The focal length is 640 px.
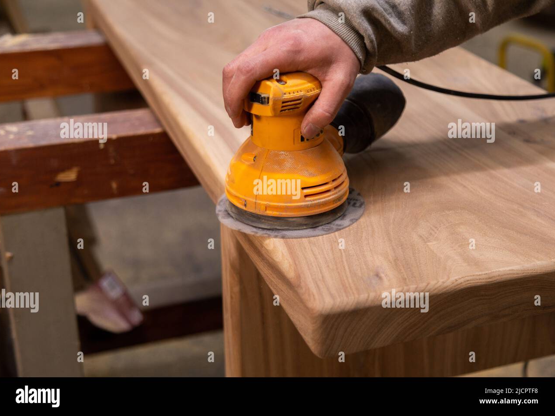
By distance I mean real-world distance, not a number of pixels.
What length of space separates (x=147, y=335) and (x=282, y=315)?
794mm

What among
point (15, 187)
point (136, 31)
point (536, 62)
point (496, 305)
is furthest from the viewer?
point (536, 62)

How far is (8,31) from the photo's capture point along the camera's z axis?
225 centimetres

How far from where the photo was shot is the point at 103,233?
2.63m

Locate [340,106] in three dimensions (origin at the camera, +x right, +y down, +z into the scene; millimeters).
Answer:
(79, -127, 800)

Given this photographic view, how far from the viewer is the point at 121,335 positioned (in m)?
1.65

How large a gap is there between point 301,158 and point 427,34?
0.23 m

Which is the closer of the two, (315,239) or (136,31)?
(315,239)

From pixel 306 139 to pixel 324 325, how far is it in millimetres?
228

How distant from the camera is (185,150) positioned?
39.9 inches

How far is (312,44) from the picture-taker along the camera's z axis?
0.70 m

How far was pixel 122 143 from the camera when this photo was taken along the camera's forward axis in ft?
3.61

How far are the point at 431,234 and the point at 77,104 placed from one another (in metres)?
3.35

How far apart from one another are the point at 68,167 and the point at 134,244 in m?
1.51

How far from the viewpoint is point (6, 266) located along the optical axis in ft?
3.65

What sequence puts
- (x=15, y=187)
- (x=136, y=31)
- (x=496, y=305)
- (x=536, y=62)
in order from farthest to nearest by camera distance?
(x=536, y=62)
(x=136, y=31)
(x=15, y=187)
(x=496, y=305)

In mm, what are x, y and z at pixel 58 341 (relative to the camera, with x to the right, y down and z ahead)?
(-414, 252, 1204)

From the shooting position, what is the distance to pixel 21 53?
4.87ft

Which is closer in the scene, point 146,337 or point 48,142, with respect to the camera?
point 48,142

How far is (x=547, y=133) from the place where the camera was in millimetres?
1003

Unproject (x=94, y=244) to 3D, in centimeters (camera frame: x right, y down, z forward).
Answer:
(-62, 13, 217)

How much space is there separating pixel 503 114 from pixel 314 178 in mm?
494

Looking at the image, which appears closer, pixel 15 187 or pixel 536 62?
pixel 15 187
